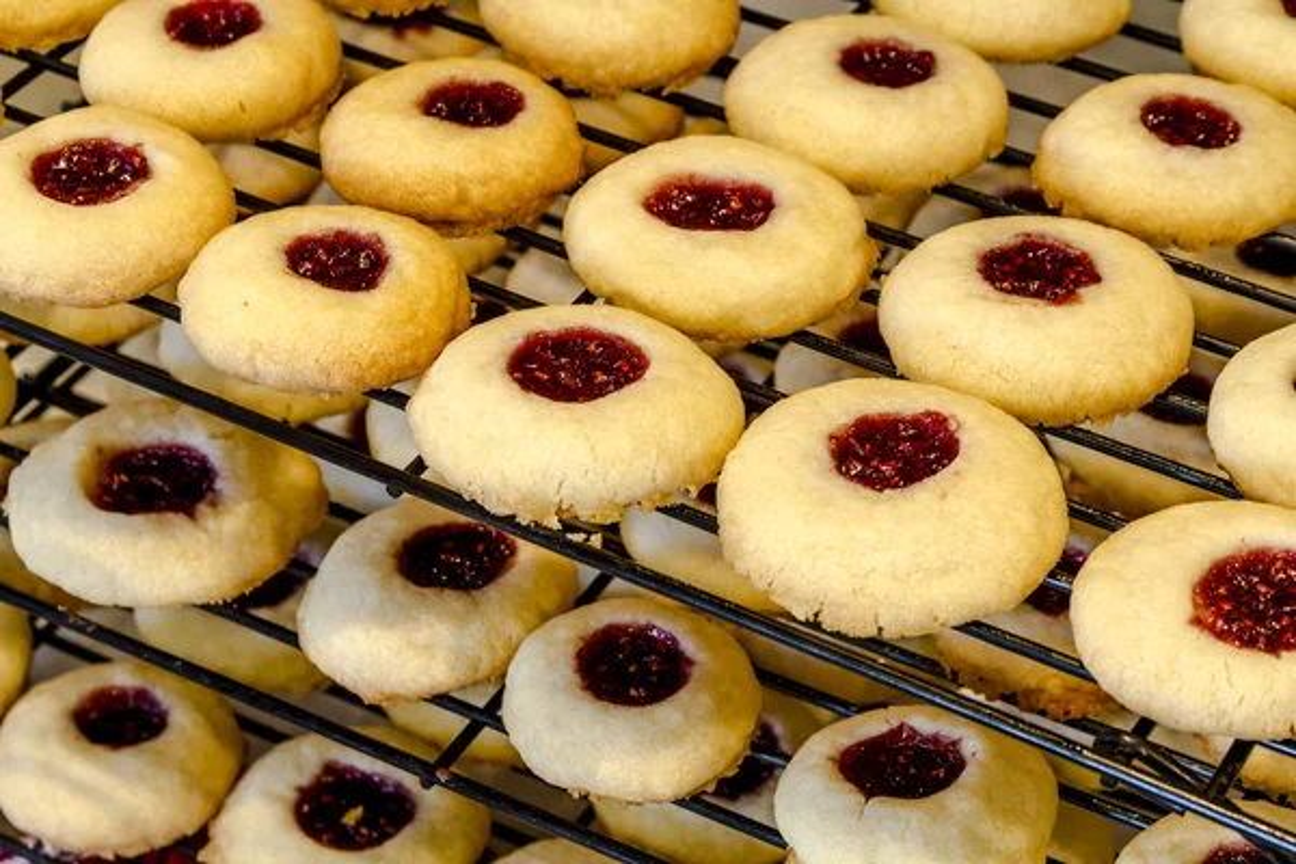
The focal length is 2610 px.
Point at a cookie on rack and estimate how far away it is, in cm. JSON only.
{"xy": [871, 102], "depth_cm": 43.2}
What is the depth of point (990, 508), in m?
0.365
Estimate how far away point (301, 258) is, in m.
0.402
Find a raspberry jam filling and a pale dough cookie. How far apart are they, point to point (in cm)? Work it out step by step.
Raspberry jam filling: pixel (575, 363), depth ≈ 38.6 cm
Pale dough cookie: pixel (891, 508), depth ≈ 36.4 cm
Gap in the image plane ≈ 4.9 cm
Depth gap = 38.6 - 36.4 = 2.2 cm
Straight-line distance = √(gap in the image plane² + depth gap²) = √(4.9² + 2.2²) = 5.4 cm
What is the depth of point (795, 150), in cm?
43.5
